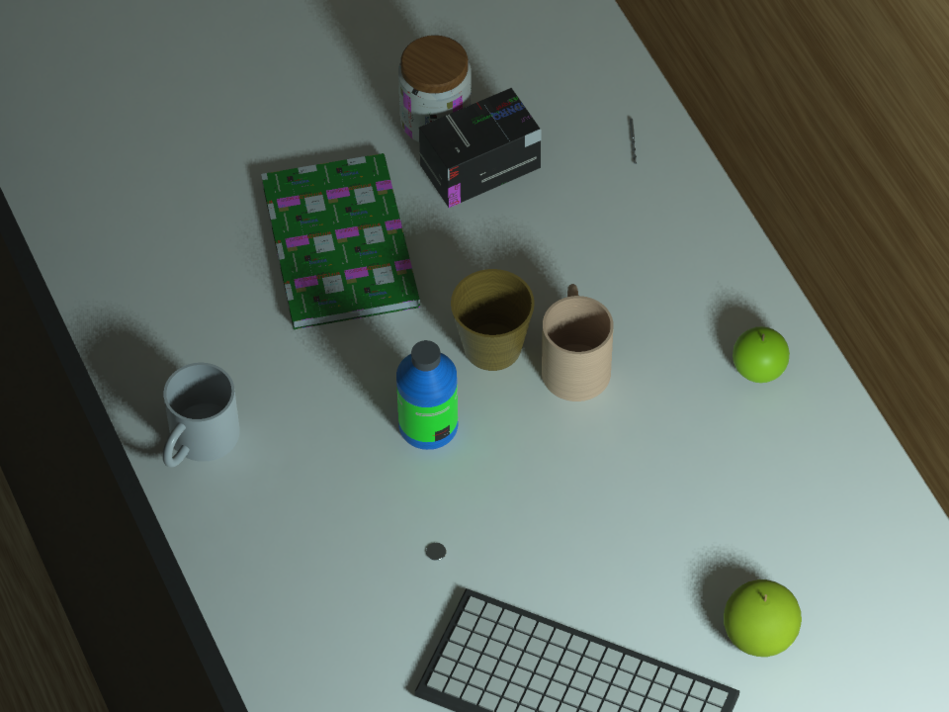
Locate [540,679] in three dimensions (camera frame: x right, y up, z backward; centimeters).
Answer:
(6.6, -32.6, -306.1)

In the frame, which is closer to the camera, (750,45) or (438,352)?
(438,352)

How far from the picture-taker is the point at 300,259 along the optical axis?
3.356 meters

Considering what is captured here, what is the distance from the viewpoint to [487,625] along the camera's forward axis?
3.096m

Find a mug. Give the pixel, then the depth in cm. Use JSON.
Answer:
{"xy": [576, 347], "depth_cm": 330.2}

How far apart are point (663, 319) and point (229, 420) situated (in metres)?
0.495

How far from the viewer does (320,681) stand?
308.1 centimetres

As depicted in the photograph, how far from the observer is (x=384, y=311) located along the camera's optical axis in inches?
131.26

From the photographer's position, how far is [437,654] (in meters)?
3.082

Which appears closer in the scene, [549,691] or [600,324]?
[549,691]

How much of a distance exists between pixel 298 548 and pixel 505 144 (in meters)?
0.529

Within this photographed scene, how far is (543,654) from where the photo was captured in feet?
10.107

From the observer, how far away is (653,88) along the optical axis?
350.8 centimetres

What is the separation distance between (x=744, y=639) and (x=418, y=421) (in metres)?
0.419

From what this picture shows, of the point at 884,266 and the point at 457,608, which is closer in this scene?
the point at 457,608

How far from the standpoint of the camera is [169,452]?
316.8 centimetres

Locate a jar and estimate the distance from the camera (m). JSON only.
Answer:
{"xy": [432, 81], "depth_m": 3.376}

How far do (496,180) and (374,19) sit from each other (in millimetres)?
287

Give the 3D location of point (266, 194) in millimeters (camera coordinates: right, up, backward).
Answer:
(-234, 181, -3406)
